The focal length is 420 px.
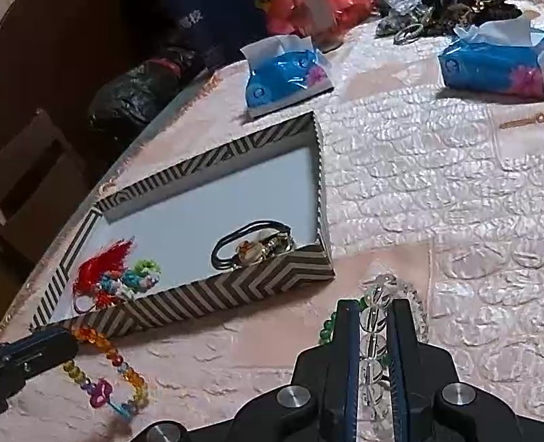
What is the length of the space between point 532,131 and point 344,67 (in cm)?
38.6

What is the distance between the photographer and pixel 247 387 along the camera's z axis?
0.264 metres

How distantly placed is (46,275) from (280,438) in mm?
591

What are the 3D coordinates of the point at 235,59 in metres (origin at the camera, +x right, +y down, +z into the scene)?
(-0.104, -0.401, 1.001)

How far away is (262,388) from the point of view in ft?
0.846

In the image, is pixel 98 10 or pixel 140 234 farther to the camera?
pixel 98 10

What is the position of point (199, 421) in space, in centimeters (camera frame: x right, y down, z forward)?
(-5.4, 13.3, 25.9)

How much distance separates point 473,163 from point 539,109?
0.101 meters

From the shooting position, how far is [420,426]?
0.068 meters

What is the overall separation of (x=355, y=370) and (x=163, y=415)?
0.237 m

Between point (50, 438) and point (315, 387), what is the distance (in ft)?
1.126

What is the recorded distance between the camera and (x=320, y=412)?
0.077 metres

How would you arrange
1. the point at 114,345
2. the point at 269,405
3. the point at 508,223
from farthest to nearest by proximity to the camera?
the point at 114,345, the point at 508,223, the point at 269,405

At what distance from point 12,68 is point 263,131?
100.1cm

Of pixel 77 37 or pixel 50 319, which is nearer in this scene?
pixel 50 319

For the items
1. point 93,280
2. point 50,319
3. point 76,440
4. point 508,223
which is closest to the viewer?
point 508,223

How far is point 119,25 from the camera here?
56.64 inches

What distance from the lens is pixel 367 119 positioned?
1.552 feet

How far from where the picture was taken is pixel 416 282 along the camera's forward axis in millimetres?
267

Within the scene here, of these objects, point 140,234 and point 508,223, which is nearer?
point 508,223

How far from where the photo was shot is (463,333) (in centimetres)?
22.1

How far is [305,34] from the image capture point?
2.621 ft

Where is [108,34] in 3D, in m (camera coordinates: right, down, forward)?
(-0.643, -0.673, 1.385)
